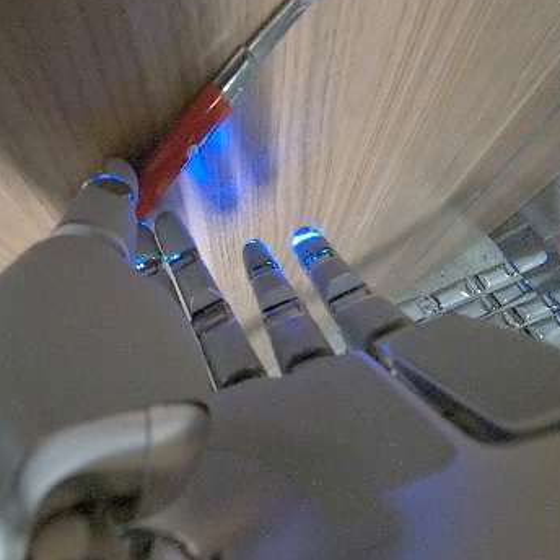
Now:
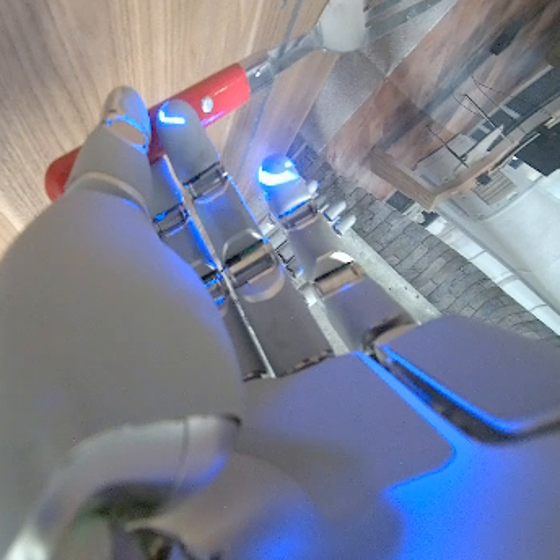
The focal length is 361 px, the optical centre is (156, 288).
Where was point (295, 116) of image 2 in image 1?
[524, 191]
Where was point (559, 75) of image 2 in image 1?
out of view
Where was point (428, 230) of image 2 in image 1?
out of view
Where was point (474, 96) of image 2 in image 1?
out of view
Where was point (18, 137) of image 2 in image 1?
[245, 204]
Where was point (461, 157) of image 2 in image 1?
out of view
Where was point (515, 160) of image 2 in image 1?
out of view
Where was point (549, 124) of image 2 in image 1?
out of view
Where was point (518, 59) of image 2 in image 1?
out of view
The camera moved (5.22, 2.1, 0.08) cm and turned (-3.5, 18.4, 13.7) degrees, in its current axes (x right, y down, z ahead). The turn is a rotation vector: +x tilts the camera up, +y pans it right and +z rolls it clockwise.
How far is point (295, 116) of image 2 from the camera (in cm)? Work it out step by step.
In image 1: (524, 191)
Lens distortion: small, but non-square pixels can throw off triangulation
Depth by eye ≈ 73.7 cm
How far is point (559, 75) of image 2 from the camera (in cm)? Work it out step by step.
In image 1: out of view, so can't triangulate
Depth by eye ≈ 49.3 cm
